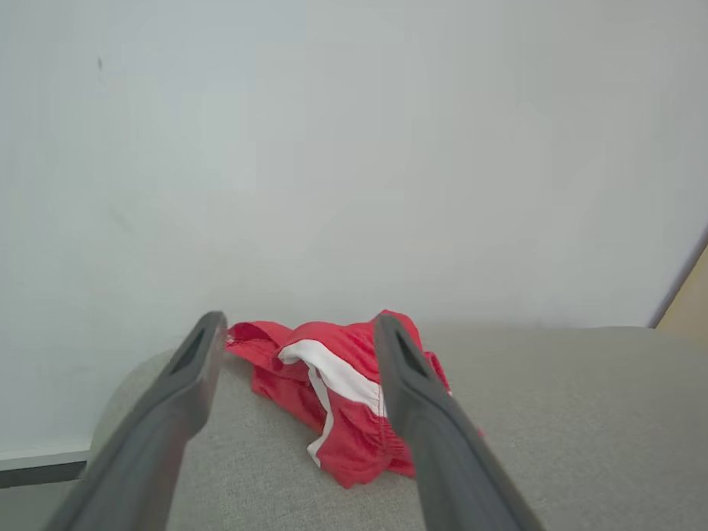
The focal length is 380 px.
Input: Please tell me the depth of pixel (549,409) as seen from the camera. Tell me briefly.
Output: 15.2 inches.
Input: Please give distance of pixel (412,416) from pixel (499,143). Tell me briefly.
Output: Roughly 25.1 inches.
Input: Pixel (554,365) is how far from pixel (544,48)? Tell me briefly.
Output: I'd say 18.1 inches.
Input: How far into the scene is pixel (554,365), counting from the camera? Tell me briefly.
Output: I'd estimate 18.8 inches.
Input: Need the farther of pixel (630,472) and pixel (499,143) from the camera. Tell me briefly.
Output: pixel (499,143)
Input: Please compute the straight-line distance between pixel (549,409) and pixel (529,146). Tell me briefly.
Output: It comes to 17.6 inches.
